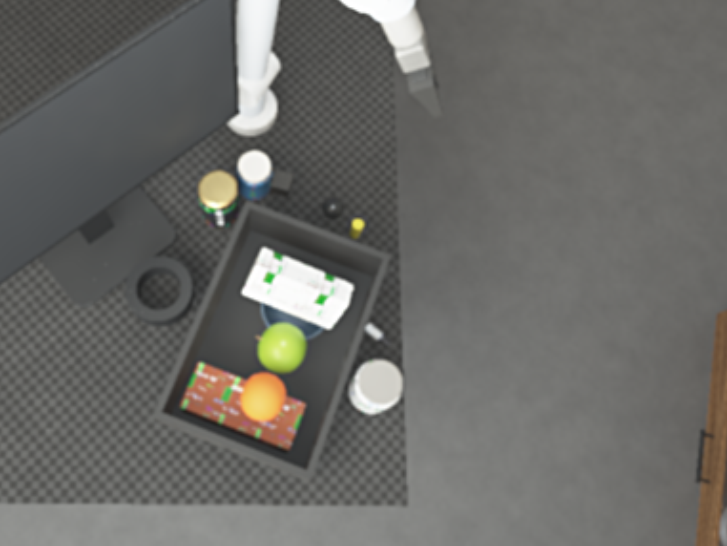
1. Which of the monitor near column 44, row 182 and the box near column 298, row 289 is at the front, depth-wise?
the monitor
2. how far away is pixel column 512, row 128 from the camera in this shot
2.30 metres
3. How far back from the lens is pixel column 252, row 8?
1.07 metres
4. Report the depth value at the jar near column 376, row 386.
1.23 metres
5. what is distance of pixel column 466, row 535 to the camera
1.97 metres
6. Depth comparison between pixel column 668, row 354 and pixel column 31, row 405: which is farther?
pixel column 668, row 354
